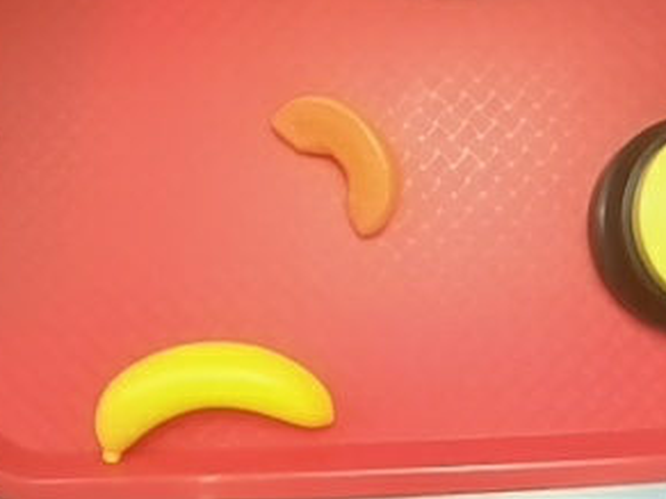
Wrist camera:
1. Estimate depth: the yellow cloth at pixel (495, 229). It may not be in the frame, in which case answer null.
null
2. Guess how far the point at (122, 10) is from the lens.
It's about 32.1 cm away.
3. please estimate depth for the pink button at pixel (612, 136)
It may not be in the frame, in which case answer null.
null
4. What's the distance from my viewpoint to the yellow banana at pixel (213, 395)? It may not be in the frame, in which case answer null.
That's 27.9 cm.
5. Give a pixel on an orange slice, and its distance along the optical axis in cm. It may not be in the frame, in which case answer null.
(343, 160), 29.8 cm
